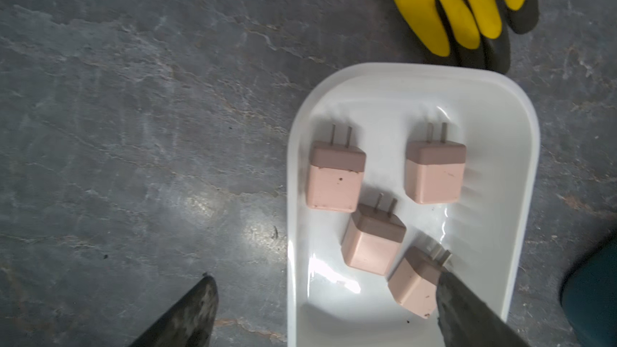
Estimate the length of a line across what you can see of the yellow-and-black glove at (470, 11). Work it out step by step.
Actual span ≈ 11.0 cm
Endpoints: (399, 11), (538, 11)
Span in pixels = 538 − 399 = 139 px
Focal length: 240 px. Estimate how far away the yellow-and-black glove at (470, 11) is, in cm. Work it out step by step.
Depth = focal length × actual span / span in pixels = 240 × 11.0 / 139 = 19.0 cm
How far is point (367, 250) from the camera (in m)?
0.194
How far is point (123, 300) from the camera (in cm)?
20.1
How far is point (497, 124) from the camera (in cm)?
17.5
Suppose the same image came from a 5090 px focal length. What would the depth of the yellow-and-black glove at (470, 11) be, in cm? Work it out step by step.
Depth = focal length × actual span / span in pixels = 5090 × 11.0 / 139 = 402.8 cm
